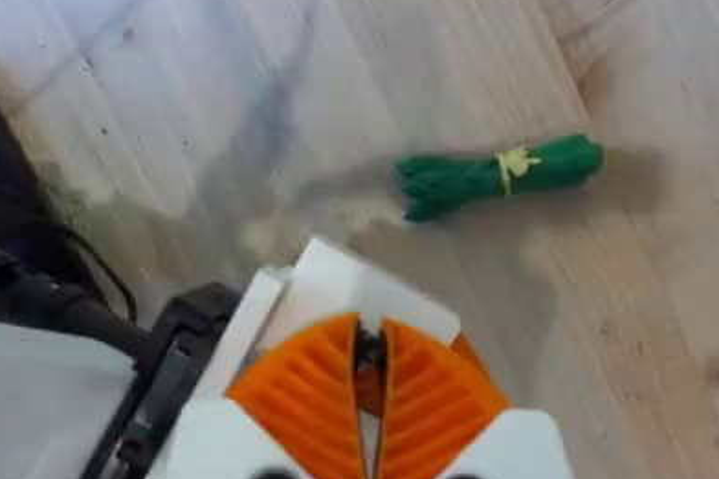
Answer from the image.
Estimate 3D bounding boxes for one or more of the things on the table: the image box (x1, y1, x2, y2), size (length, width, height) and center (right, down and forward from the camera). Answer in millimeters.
- green cloth bundle: [396, 134, 603, 222]; [97, 33, 29]; [70, -34, 352] mm

